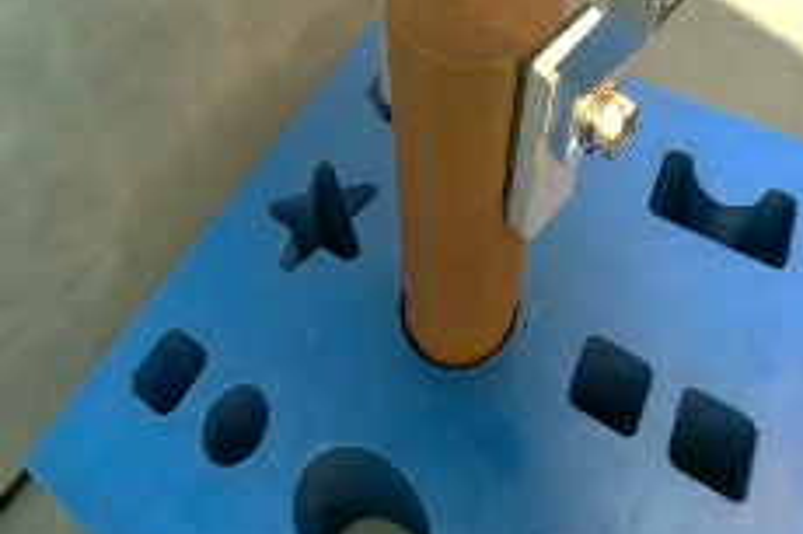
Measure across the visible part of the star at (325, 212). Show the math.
Physical span ~ 3.6 cm
Edge pixels: (278, 221), (361, 207)
Span in pixels = sqrt((361 - 278)**2 + (221 - 207)**2) = 84 px
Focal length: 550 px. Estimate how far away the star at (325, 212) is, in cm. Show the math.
Distance = focal length * physical span / span in pixels = 550 * 3.6 / 84 = 23.6 cm
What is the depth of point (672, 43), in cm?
34.4
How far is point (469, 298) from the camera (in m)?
0.17
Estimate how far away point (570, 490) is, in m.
0.16
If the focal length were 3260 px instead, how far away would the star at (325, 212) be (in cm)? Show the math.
Distance = focal length * physical span / span in pixels = 3260 * 3.6 / 84 = 139.7 cm
